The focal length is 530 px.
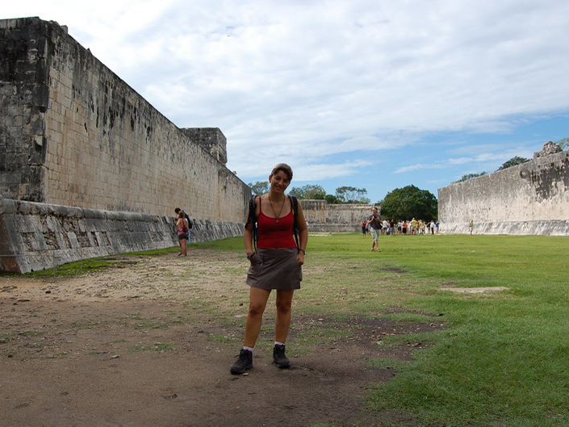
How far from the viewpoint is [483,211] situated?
37545mm

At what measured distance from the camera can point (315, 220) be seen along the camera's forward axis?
195 feet

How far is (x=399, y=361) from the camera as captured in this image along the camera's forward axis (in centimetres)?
339

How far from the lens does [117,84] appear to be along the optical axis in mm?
13944

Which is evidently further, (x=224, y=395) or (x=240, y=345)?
(x=240, y=345)

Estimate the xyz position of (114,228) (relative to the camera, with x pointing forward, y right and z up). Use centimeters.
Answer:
(1310, -423, -36)

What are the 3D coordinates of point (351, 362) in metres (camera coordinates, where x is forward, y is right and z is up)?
(3.43, 0.44, -0.98)

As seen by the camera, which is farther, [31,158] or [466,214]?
[466,214]

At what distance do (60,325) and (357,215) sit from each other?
57.0 meters

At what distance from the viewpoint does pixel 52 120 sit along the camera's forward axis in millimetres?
10234

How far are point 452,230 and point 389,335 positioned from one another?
41909mm

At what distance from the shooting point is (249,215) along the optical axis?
3741 millimetres

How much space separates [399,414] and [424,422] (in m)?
0.15

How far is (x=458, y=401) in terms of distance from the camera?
262 cm

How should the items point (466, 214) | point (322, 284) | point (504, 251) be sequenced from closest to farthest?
point (322, 284) → point (504, 251) → point (466, 214)

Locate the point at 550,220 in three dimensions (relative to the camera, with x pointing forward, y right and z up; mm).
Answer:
(27501, 13969, -383)

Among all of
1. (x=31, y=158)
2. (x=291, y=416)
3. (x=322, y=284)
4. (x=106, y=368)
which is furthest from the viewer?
(x=31, y=158)

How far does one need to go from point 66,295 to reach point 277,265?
3.85 meters

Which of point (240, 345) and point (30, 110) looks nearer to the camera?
point (240, 345)

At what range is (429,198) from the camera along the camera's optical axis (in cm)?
7367

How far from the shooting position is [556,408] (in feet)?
8.17

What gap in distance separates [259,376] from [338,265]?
23.9 ft

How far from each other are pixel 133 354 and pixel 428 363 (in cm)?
200
